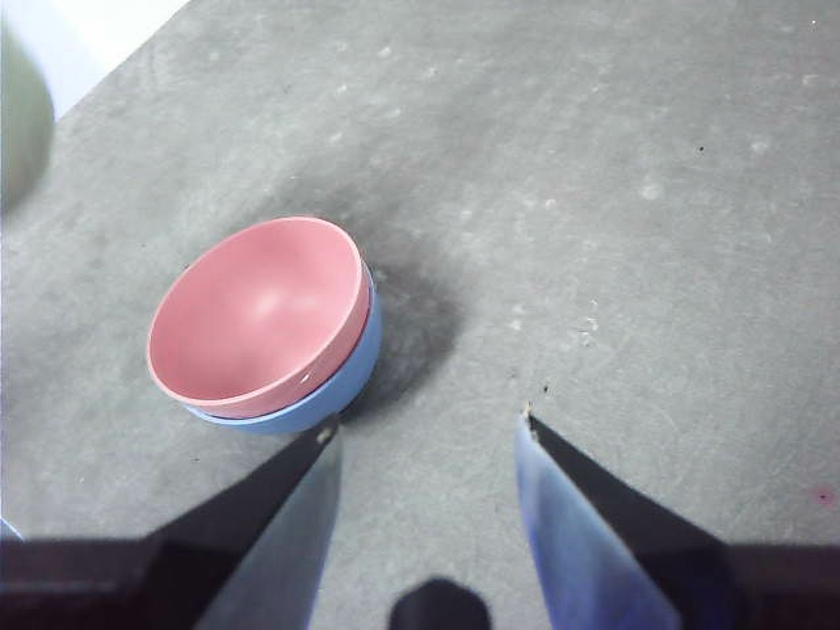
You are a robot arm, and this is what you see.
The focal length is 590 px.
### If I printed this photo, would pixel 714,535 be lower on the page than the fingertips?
Yes.

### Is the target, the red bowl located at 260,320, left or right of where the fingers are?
Left.

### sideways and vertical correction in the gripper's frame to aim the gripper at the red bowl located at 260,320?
Left by 129 millimeters, down by 97 millimeters.

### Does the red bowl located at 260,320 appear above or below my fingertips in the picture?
Above.

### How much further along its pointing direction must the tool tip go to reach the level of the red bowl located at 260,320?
305 millimeters.

